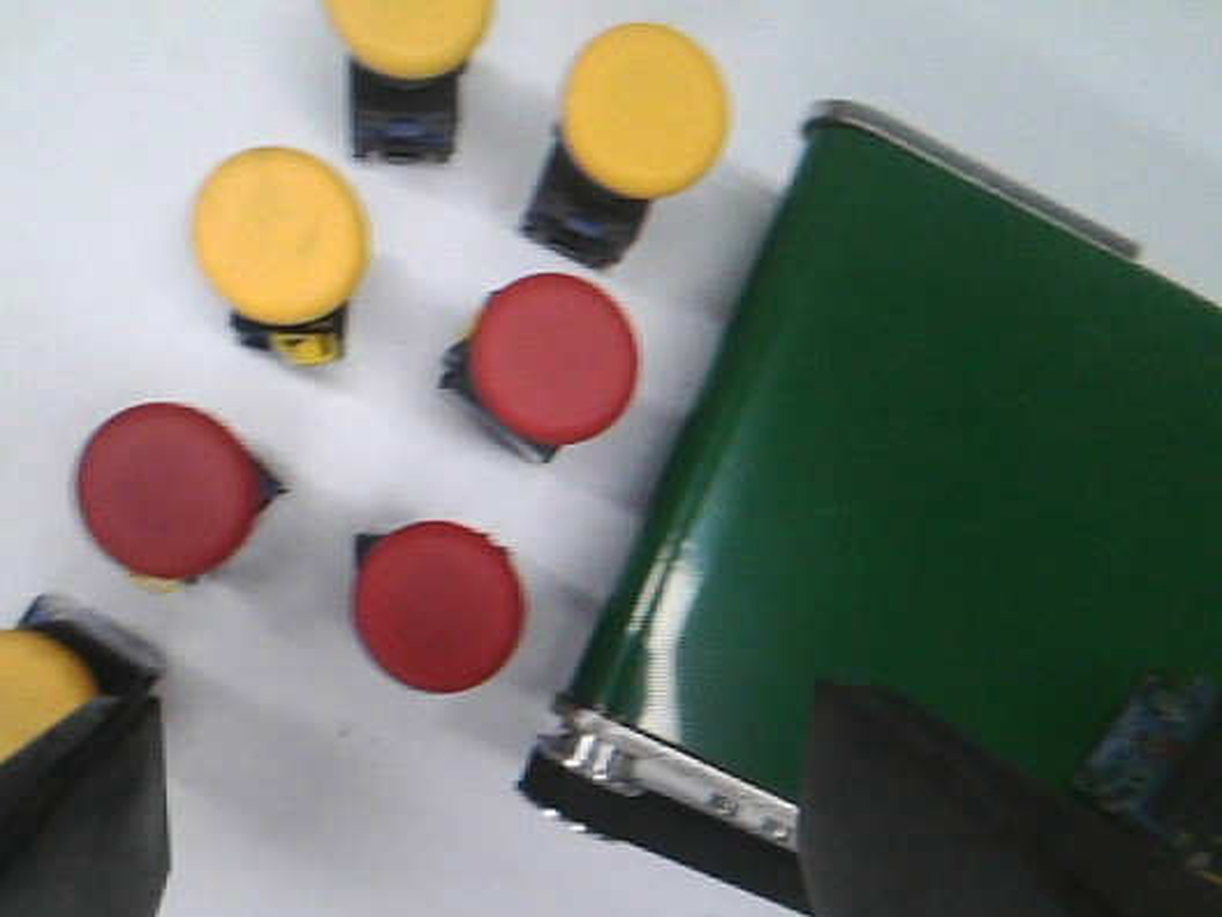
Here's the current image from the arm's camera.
<question>If a strip of tape covers one side edge of the picture far enough to hide the red button located at (438,591) but not the yellow button located at (1,684), which edge is it on: right or left?</question>
<answer>Right</answer>
<question>Suppose the picture is drawn on a screen starting at its top row. Which shows up first, the yellow cap located at (649,105) or the yellow button located at (1,684)?</question>
<answer>The yellow cap</answer>
<question>Does moving the yellow button located at (1,684) leftward, as the camera sees it, eat into the gap between it and the yellow cap located at (649,105)?</question>
<answer>No</answer>
<question>If you pan a magnifier upward starting at the photo's bottom edge, which of the yellow button located at (1,684) or the yellow cap located at (649,105) does it pass over first?</question>
<answer>The yellow button</answer>
<question>If the picture were reflected across its vertical centre line, is the yellow cap located at (649,105) then to the left or right of the red button located at (438,591)?</question>
<answer>Left</answer>
